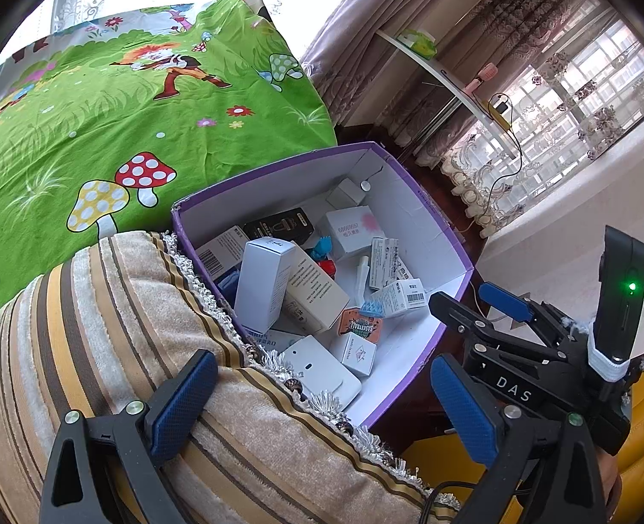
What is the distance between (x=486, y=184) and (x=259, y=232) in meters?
1.554

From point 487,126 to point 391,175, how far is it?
1.988ft

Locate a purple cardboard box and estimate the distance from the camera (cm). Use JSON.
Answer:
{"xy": [418, 196], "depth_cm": 36.3}

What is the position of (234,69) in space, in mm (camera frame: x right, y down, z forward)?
(-137, -307, 319)

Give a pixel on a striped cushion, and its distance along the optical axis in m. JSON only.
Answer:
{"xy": [114, 345], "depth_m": 0.078}

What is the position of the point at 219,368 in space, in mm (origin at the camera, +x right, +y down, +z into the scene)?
(-44, 45, 101)

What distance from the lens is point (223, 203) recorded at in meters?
0.241

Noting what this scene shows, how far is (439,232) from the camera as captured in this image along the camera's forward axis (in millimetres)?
361

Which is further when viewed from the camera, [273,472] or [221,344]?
[221,344]

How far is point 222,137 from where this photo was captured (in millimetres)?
254

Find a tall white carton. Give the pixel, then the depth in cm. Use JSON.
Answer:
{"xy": [264, 281], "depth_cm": 22.8}

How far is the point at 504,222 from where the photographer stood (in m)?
1.348

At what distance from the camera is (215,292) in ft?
0.580

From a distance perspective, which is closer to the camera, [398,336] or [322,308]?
[322,308]

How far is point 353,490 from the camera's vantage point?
71 millimetres

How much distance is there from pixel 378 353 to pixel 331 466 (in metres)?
0.271

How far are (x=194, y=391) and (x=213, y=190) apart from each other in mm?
183

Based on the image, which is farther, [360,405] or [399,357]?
[399,357]

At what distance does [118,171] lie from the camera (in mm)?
185

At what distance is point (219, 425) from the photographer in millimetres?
75
